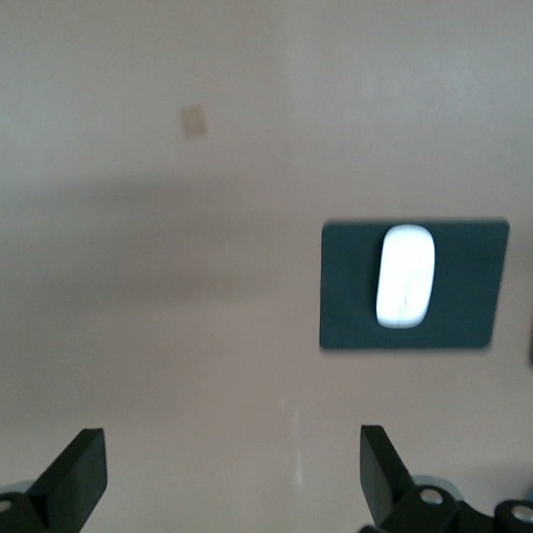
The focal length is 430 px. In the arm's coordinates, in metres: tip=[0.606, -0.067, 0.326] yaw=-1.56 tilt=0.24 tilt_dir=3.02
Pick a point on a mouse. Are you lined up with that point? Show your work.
Mouse: at (405, 280)
Going straight down, the gripper lands at: (261, 231)
Error right in the picture ≈ 0.159 m
Error up in the picture ≈ -0.057 m
Picture right, in the arm's axes = (cos(yaw), sin(yaw)) = (cos(-1.56), sin(-1.56)) = (0.011, -1.000)
Picture up, in the arm's axes = (-sin(yaw), cos(yaw)) = (1.000, 0.011)
Move = error right × picture right + error up × picture up = 0.159 × (0.011, -1.000) + (-0.057) × (1.000, 0.011) = (-0.055, -0.160) m
Target = tip + move = (0.606, -0.067) + (-0.055, -0.160) = (0.551, -0.227) m
Length of the move = √((-0.055)² + (-0.160)²) = 0.169 m
Lined up (within 0.02 m)? 0.169 ≥ 0.02, so no
